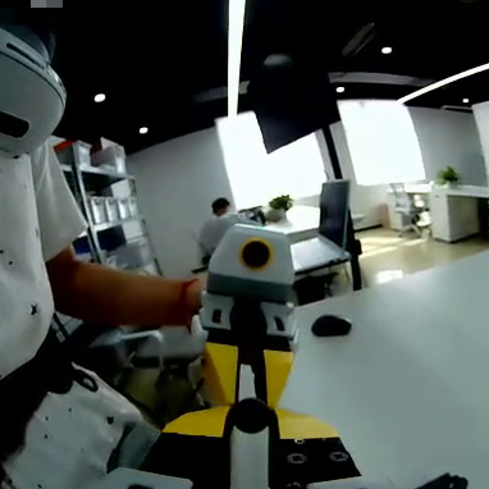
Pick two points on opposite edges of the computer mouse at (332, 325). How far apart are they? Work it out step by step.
Real span ≈ 9.6 cm
Edges: (312, 325), (351, 325)
Span in the image = 351 − 312 = 39 px
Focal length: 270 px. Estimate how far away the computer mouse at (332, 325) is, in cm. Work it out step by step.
Distance from the camera = focal length × real span / span in the image = 270 × 9.6 / 39 = 66.5 cm
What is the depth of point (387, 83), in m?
3.589
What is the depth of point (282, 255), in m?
0.229
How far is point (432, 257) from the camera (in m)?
2.877
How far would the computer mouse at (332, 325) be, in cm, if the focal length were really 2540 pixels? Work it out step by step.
Distance from the camera = focal length × real span / span in the image = 2540 × 9.6 / 39 = 625.2 cm
